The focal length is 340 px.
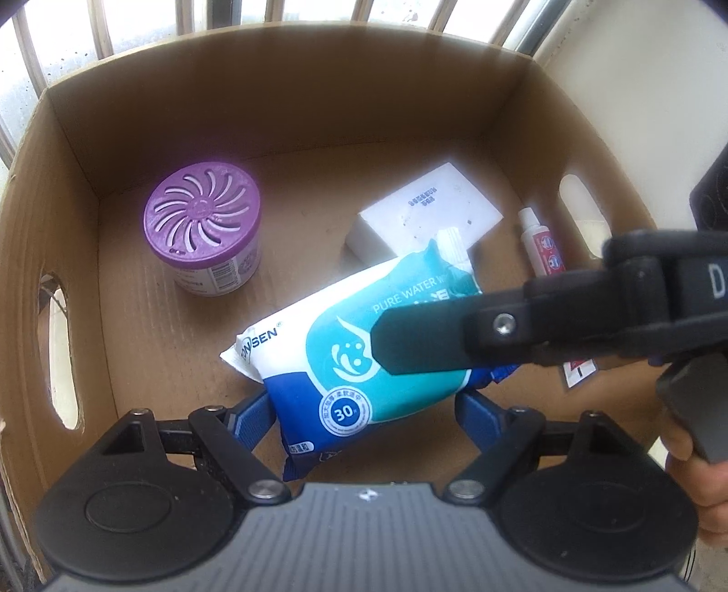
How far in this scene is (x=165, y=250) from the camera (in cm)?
15.0

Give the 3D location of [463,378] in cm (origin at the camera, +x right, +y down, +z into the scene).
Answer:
(3.9, 2.7, 13.3)

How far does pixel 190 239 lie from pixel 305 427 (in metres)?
0.111

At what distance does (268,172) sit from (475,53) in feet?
0.705

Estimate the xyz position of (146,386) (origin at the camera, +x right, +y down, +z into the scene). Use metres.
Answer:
(-0.134, 0.044, 0.169)

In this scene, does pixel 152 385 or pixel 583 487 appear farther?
pixel 152 385

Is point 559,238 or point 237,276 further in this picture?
point 559,238

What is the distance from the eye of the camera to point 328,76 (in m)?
0.217

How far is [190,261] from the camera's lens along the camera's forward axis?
15.1 cm

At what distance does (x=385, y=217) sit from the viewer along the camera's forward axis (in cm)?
20.9

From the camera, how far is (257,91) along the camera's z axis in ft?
0.673

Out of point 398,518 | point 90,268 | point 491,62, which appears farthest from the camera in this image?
point 491,62

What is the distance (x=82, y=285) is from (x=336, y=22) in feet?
0.798

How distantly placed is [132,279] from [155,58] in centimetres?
15.2

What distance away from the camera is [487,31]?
45.7 centimetres

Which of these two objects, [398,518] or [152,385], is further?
[152,385]

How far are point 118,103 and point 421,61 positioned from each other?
240 millimetres

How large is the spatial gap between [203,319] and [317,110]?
188mm

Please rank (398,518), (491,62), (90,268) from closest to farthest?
(398,518) → (90,268) → (491,62)

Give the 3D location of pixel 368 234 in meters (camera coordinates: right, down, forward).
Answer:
(-0.001, -0.049, 0.210)

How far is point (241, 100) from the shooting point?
20.6cm

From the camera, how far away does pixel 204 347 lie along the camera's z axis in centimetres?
18.8

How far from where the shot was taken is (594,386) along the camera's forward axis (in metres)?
0.250
